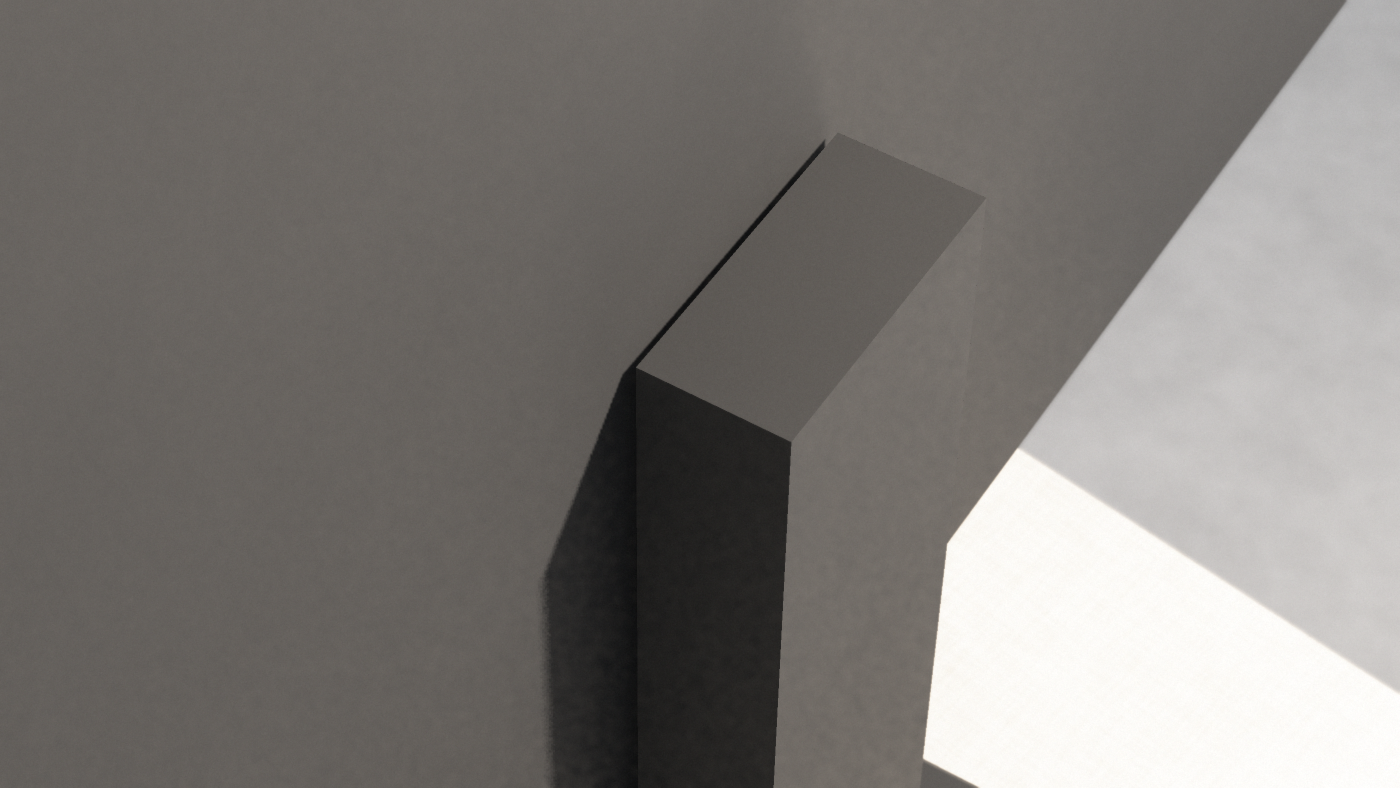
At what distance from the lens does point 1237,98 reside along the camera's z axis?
68.1 cm

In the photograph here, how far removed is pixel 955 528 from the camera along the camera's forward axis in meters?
0.63

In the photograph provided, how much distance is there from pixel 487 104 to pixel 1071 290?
0.28 m

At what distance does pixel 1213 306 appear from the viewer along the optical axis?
6.852ft

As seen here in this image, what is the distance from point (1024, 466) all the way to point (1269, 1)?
0.16m

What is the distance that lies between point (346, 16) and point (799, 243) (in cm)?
13.5

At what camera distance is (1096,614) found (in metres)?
0.76

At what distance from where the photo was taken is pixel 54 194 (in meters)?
0.30

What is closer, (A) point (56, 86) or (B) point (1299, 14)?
(A) point (56, 86)

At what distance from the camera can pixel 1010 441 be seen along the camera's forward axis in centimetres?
63.6

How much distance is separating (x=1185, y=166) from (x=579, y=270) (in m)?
0.28

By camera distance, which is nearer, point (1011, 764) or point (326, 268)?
point (326, 268)

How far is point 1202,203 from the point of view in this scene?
2151 millimetres

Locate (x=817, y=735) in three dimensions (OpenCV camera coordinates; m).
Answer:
(0.019, 0.054, 0.503)

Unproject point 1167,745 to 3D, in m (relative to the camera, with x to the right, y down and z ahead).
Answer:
(0.108, 0.081, 0.739)

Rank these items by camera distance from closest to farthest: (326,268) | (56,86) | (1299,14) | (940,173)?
(56,86) → (326,268) → (940,173) → (1299,14)

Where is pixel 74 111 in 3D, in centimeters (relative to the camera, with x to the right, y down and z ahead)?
(-5.8, -2.6, 29.5)

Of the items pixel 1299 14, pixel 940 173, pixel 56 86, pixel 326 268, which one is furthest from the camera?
pixel 1299 14

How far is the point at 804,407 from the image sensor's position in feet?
1.43

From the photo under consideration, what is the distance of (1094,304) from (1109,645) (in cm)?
13.5

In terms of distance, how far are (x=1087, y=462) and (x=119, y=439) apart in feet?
5.58

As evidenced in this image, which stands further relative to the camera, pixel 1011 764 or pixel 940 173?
pixel 1011 764

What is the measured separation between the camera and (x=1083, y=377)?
2.05 metres
